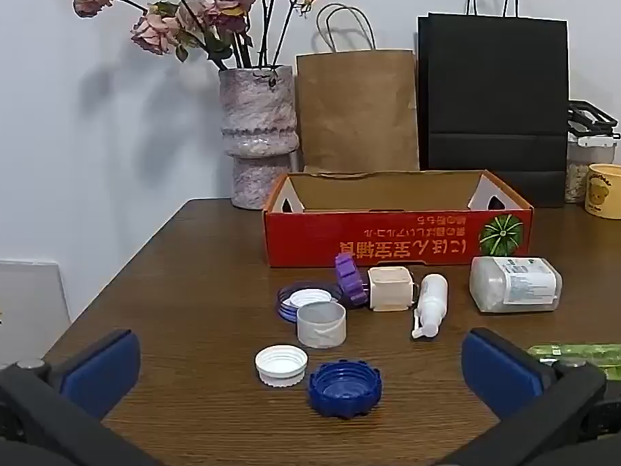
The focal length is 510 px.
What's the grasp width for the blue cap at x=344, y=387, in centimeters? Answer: It measures about 5.3 cm.
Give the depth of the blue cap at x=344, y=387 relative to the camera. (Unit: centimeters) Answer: 35.9 cm or so.
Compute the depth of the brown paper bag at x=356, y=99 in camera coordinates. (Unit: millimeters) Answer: Looks like 860 mm.
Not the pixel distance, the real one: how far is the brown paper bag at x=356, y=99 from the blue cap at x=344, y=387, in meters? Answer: About 0.598 m.
